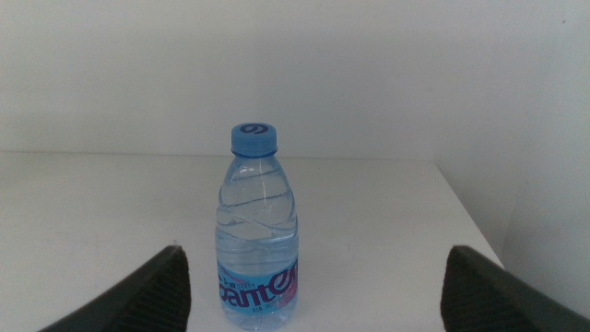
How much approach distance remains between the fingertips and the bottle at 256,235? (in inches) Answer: about 6.8 inches
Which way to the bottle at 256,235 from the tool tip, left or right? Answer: left
